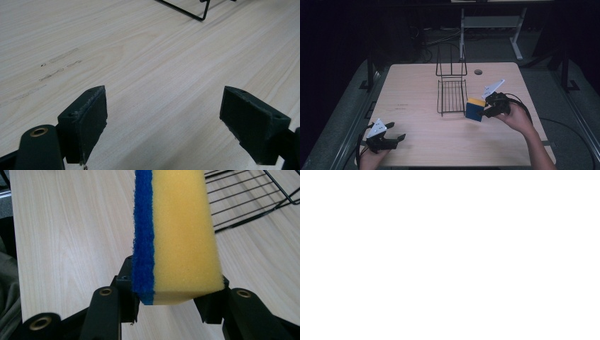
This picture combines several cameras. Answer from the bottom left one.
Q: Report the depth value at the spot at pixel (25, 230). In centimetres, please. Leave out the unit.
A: 25.1
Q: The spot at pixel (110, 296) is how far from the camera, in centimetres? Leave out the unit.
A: 6.7
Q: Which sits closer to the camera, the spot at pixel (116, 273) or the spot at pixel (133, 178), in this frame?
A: spot at pixel (116, 273)
